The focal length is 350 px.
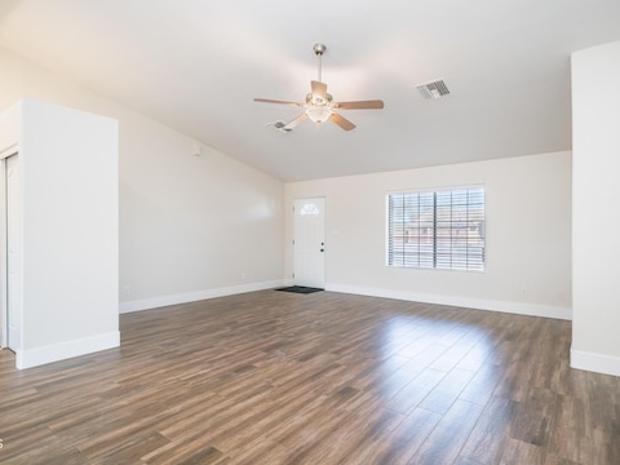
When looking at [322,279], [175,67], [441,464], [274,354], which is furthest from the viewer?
[322,279]

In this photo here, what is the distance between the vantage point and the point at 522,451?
1.91m

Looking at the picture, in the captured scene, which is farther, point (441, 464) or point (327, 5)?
point (327, 5)

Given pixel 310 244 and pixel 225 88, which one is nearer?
pixel 225 88

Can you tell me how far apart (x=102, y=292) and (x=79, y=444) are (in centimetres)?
210

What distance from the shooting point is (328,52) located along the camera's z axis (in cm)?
360

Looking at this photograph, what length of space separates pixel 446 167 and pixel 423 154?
1.94ft

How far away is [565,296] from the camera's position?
484 centimetres

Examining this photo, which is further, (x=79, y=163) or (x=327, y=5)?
(x=79, y=163)

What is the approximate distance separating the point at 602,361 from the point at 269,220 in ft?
21.1

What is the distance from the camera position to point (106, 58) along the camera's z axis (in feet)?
14.8

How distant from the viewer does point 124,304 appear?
18.9ft

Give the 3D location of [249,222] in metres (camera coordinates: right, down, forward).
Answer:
(-1.28, -0.21, 7.67)

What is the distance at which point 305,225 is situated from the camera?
8080mm

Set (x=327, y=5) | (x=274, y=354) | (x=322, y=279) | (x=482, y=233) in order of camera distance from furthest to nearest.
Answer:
(x=322, y=279), (x=482, y=233), (x=274, y=354), (x=327, y=5)

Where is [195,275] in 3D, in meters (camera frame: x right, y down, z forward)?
(-2.13, 0.82, 6.71)

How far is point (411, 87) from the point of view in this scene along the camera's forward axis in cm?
404

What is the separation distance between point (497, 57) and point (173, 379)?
4309 millimetres

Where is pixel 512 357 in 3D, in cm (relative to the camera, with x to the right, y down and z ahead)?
(210, 129, 341)

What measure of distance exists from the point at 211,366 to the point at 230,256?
13.1 ft

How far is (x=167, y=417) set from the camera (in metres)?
2.46

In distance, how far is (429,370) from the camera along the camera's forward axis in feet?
10.4

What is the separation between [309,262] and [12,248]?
17.1 feet
